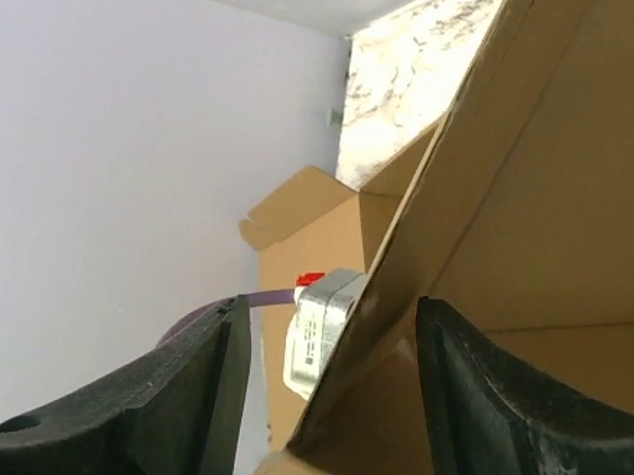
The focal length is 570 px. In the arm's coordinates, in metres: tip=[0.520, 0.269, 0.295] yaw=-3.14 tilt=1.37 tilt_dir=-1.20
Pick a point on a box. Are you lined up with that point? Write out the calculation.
Box: pixel (607, 207)
Spot straight below the gripper: (581, 328)
Error right in the picture ≈ 0.030 m
Error up in the picture ≈ 0.032 m
Picture right, in the arm's axes = (cos(yaw), sin(yaw)) = (cos(-3.14), sin(-3.14)) = (-1.000, -0.002)
Picture up, in the arm's axes = (-sin(yaw), cos(yaw)) = (0.002, -1.000)
Move = error right * picture right + error up * picture up = 0.030 * (-1.000, -0.002) + 0.032 * (0.002, -1.000) = (-0.030, -0.032) m
Goal = tip + move = (0.520, 0.269) + (-0.030, -0.032) = (0.490, 0.237) m
Length of the move = sqrt((-0.030)^2 + (-0.032)^2) = 0.044 m
Lined up (within 0.02 m)? 0.044 >= 0.02, so no
